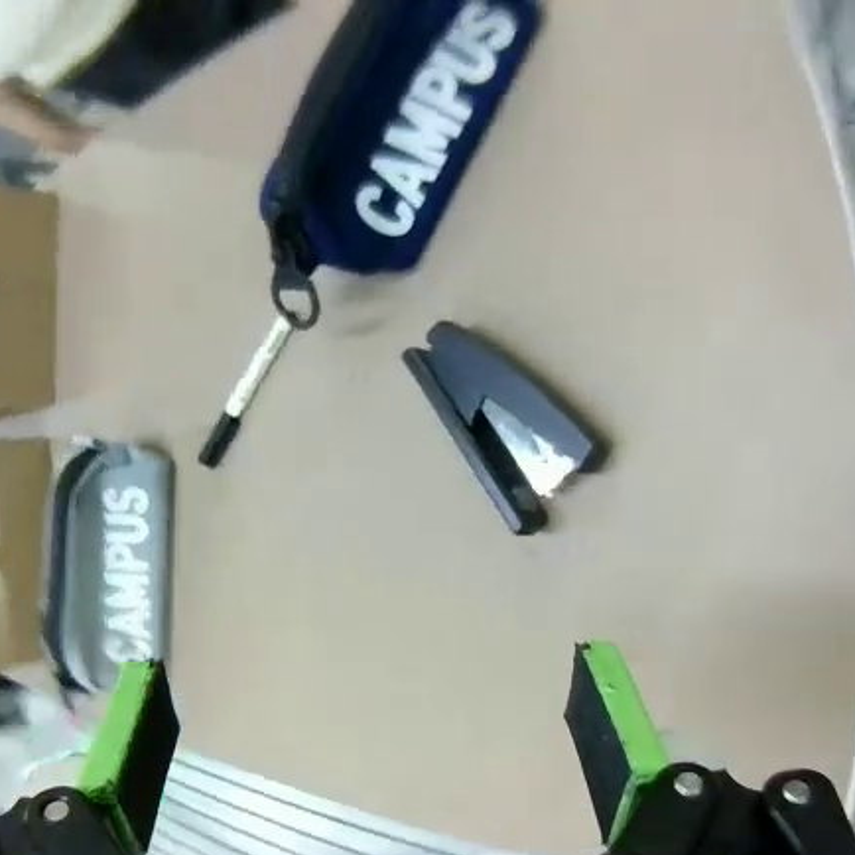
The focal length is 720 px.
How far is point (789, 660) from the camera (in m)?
0.29
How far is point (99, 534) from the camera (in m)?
0.57
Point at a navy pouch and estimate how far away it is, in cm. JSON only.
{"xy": [412, 77], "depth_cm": 35.0}
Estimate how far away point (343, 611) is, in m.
0.47
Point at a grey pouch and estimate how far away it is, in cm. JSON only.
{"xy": [111, 517], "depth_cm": 56.8}
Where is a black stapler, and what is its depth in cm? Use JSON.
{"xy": [521, 444], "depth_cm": 35.8}
